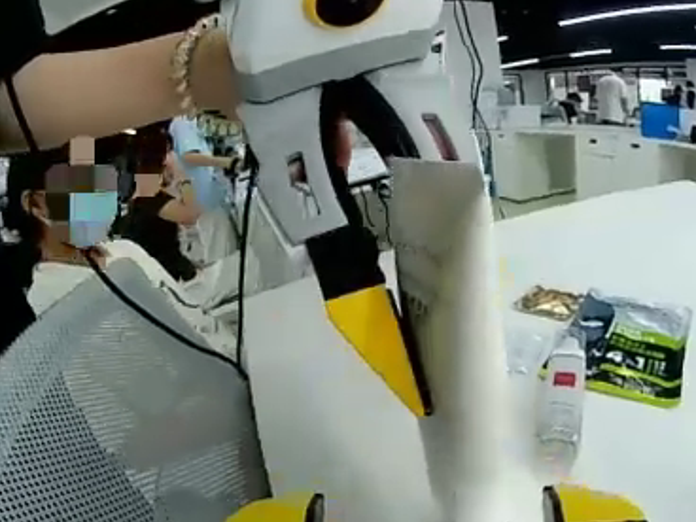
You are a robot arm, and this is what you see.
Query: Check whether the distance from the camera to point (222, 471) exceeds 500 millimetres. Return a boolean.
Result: false
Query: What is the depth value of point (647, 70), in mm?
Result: about 4081 millimetres
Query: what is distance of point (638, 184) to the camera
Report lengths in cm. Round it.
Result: about 215 centimetres
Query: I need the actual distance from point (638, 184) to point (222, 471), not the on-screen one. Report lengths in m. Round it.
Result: about 2.85 metres
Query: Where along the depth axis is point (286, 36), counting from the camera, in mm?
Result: about 116 millimetres
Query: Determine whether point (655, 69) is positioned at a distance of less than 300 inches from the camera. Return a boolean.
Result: true
